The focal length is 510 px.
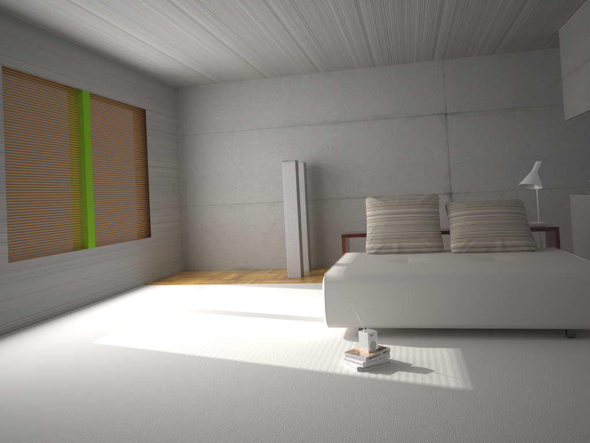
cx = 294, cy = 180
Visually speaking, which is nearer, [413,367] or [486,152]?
[413,367]

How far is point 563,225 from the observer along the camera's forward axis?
7.42 meters

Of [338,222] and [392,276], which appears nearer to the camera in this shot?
[392,276]

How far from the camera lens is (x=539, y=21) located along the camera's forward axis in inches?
244

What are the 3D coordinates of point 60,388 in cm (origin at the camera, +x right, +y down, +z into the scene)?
(-152, 135, 331)

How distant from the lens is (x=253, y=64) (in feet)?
24.8

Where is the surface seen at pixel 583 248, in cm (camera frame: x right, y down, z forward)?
(350, 82, 619)

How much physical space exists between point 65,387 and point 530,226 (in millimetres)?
4587

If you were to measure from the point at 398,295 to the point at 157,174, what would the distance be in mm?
5054

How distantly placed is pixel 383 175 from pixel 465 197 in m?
1.27

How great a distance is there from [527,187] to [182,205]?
5.48 metres

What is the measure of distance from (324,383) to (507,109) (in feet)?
19.2

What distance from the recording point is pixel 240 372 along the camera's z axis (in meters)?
3.43

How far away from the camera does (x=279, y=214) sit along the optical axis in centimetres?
835

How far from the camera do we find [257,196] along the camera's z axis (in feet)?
27.7

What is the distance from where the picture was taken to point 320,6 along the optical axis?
534cm

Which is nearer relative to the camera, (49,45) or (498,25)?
(49,45)

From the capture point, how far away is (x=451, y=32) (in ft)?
21.2

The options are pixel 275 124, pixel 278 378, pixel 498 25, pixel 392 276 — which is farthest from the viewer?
pixel 275 124

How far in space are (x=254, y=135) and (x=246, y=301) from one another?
341cm

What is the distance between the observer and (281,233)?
834cm

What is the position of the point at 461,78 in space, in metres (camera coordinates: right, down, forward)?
(2.54, -1.55, 7.76)

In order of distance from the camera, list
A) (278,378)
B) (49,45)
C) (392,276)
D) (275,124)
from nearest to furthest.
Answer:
(278,378), (392,276), (49,45), (275,124)
